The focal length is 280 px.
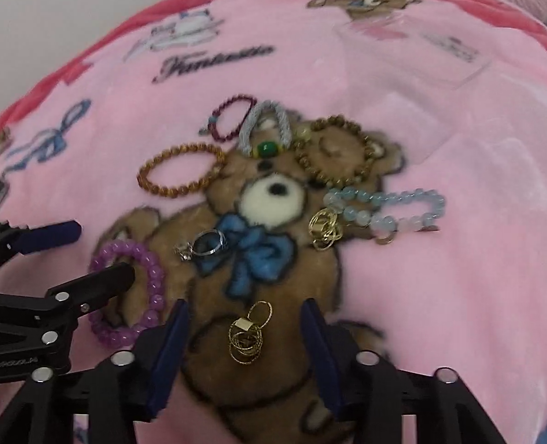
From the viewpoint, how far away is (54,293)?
4.08 inches

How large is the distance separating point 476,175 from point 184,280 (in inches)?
8.09

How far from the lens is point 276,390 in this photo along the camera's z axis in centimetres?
11.1

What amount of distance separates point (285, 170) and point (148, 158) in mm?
121

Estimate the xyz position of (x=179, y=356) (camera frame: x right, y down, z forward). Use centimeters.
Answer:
(-3.4, 4.9, 9.0)

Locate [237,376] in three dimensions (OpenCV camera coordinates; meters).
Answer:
(-0.015, 0.071, 0.116)

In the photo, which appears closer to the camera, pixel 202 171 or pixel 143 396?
pixel 143 396

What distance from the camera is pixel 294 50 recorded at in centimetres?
29.6

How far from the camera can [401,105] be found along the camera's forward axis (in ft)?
0.711

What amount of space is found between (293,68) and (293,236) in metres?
0.211

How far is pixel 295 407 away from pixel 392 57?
0.338 metres

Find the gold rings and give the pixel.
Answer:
(248, 334)

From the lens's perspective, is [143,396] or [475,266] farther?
[475,266]

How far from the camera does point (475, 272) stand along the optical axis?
0.121m

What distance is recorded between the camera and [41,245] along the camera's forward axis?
0.508 feet

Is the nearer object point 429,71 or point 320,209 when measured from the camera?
point 320,209

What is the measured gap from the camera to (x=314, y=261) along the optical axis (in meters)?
0.146

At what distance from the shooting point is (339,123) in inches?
8.30
